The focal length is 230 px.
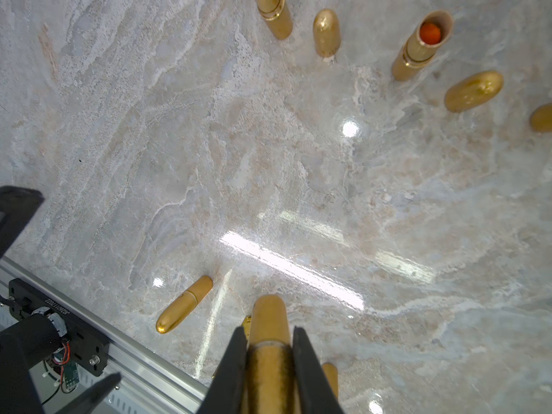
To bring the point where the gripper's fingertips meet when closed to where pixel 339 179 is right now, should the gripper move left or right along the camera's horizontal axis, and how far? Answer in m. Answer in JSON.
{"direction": "right", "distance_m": 0.057}

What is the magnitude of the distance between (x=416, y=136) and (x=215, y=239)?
8.17 inches

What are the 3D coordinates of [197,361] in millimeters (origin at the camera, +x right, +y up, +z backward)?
(-101, -185, -296)

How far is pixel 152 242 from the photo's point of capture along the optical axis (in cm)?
27.6

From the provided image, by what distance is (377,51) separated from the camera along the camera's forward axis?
17.9cm

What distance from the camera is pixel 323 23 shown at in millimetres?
153

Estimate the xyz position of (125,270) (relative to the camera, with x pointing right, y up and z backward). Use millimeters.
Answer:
(-196, -77, -298)

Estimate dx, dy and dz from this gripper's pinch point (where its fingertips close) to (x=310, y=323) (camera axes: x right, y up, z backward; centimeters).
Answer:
(3.6, -6.2, -14.6)

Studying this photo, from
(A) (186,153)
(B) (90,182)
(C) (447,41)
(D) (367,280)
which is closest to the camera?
(C) (447,41)

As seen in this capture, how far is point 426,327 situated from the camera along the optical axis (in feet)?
0.690

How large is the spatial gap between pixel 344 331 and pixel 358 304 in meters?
0.032

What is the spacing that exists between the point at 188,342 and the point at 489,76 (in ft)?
1.202

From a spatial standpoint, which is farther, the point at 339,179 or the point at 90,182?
the point at 90,182

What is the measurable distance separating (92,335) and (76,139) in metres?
0.254

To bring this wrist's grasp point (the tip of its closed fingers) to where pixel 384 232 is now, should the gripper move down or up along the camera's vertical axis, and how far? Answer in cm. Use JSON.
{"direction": "up", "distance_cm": 3.0}

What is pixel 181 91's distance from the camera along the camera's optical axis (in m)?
0.227

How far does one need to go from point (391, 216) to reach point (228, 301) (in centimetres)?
19.0

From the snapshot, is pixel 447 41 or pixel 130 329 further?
pixel 130 329

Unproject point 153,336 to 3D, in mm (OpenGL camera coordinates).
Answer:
(-165, -163, -309)

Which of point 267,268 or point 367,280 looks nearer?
point 367,280

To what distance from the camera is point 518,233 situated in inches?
7.03

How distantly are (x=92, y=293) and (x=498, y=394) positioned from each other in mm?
475

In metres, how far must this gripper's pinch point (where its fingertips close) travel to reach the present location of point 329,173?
0.145

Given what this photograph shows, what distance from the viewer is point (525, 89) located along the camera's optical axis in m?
0.161

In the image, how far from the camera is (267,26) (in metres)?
0.180

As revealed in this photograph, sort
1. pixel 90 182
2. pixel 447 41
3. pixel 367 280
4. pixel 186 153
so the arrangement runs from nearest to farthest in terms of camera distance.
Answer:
1. pixel 447 41
2. pixel 367 280
3. pixel 186 153
4. pixel 90 182

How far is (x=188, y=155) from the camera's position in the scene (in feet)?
0.786
